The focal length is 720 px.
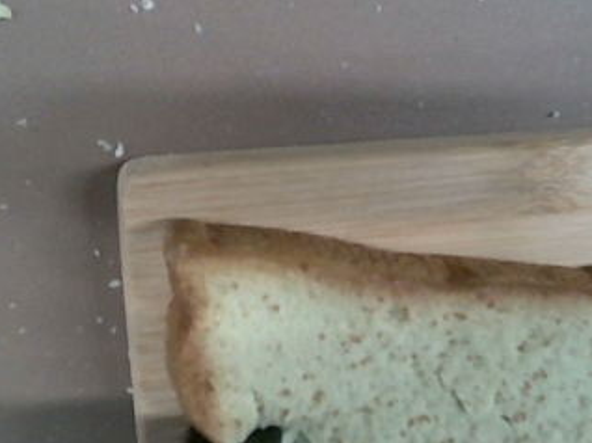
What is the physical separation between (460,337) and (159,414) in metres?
0.070

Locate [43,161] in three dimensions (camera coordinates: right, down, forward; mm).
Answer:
(-55, -13, 155)

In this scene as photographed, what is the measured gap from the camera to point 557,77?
178mm

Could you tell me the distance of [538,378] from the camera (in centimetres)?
16.1

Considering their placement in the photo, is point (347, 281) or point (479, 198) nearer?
point (347, 281)

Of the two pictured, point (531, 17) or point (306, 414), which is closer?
point (306, 414)

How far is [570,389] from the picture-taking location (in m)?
0.164

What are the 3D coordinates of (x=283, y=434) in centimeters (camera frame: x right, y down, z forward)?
(-0.3, 4.4, 15.1)

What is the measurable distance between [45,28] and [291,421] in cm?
9.6

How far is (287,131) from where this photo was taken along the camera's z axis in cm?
16.6

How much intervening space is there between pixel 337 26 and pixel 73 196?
0.070 meters

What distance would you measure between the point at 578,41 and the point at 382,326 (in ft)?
0.288

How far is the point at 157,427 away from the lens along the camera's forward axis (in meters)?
0.167

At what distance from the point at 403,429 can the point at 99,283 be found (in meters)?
0.076

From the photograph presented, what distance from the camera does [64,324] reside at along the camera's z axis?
0.167 metres

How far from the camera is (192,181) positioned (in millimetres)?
152

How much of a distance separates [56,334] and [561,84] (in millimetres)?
136

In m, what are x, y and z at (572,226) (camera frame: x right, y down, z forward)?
(0.067, 0.001, 0.175)

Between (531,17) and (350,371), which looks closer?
(350,371)

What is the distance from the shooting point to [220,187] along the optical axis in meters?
0.154

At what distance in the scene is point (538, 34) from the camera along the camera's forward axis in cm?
17.4
